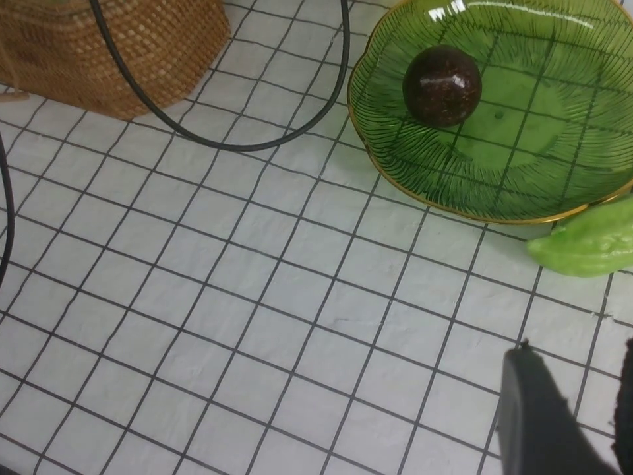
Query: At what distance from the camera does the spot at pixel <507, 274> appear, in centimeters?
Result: About 44.3 centimeters from the camera.
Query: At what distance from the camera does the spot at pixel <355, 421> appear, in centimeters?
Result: About 41.3 centimeters from the camera.
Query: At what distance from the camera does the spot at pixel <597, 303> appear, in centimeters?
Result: About 42.2 centimeters from the camera.
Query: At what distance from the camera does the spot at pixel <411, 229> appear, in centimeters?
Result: About 47.2 centimeters from the camera.
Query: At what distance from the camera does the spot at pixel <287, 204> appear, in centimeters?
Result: About 50.2 centimeters from the camera.
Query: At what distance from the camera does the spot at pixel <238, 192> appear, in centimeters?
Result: About 51.5 centimeters from the camera.
